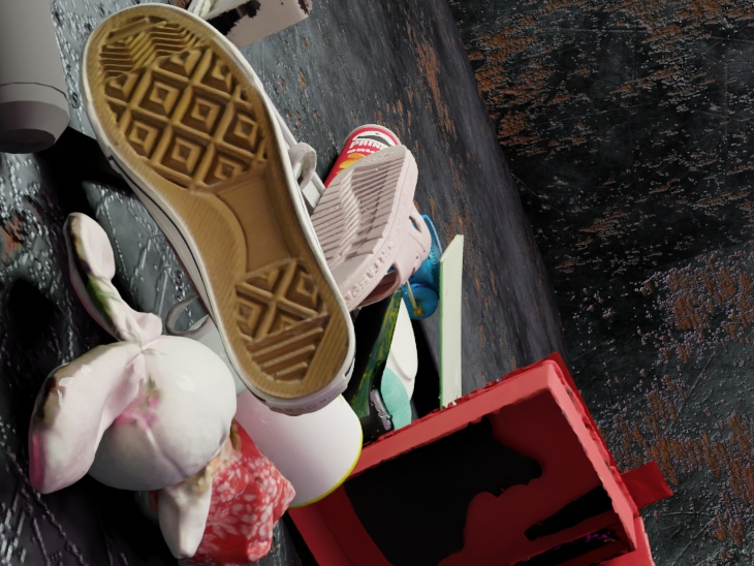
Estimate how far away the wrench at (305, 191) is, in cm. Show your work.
Opposite edges: (256, 75), (360, 307)
Real size across the line of sight: about 20.0 cm
Size in the image = sqrt((360 - 256)^2 + (307 - 75)^2) = 254 px
Focal length: about 950 px
Distance from the camera = focal length * real size / size in the image = 950 * 20.0 / 254 = 74.8 cm
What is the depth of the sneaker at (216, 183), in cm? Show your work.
Opposite edges: (120, 11), (343, 391)
Real size across the line of sight: about 23.7 cm
Size in the image = sqrt((343 - 120)^2 + (391 - 11)^2) = 441 px
Distance from the camera = focal length * real size / size in the image = 950 * 23.7 / 441 = 51.1 cm
